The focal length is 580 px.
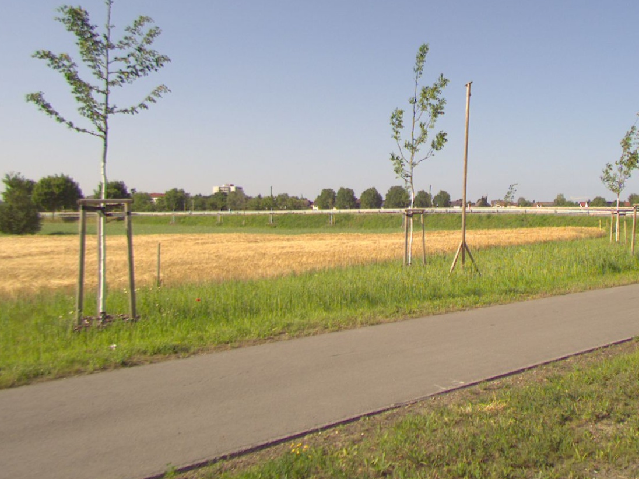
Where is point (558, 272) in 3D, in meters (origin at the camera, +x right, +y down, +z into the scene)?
(5.71, 0.77, 13.18)

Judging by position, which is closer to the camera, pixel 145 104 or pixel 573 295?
pixel 145 104

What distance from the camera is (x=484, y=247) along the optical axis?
25.0 meters

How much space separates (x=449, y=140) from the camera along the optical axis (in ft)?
56.0

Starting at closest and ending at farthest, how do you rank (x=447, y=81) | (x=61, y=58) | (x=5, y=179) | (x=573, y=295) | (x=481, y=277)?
1. (x=61, y=58)
2. (x=573, y=295)
3. (x=481, y=277)
4. (x=447, y=81)
5. (x=5, y=179)

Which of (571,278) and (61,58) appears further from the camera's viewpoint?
(571,278)

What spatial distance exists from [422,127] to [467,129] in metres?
3.80

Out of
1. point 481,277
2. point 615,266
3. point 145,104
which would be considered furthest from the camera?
point 615,266

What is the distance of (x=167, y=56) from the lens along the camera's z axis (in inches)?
353

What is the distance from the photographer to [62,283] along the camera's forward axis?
44.9 feet

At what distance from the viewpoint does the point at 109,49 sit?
9044 mm

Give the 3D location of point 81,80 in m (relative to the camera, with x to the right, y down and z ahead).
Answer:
(-3.23, -2.13, 8.48)

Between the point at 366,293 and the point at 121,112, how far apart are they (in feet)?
16.4

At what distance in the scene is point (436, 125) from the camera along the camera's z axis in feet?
55.2

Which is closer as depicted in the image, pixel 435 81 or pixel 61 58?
pixel 61 58

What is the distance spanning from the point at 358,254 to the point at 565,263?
766 centimetres

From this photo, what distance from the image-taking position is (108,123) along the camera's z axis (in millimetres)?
9110

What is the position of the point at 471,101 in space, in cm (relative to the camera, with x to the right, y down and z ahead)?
(359, -313, 1315)

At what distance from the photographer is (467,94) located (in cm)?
1309

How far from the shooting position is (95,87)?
902cm

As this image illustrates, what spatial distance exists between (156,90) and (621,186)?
25237 mm

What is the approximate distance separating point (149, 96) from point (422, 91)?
398 inches

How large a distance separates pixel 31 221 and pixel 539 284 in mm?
64834
